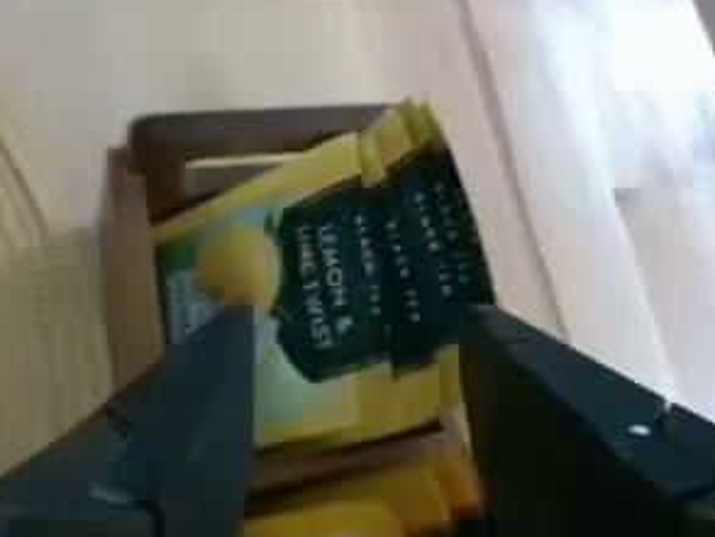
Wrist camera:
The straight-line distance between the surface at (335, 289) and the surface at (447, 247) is 2.0 cm.
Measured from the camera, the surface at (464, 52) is 30.0 cm away.
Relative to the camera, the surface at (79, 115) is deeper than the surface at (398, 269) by 11.2 cm.
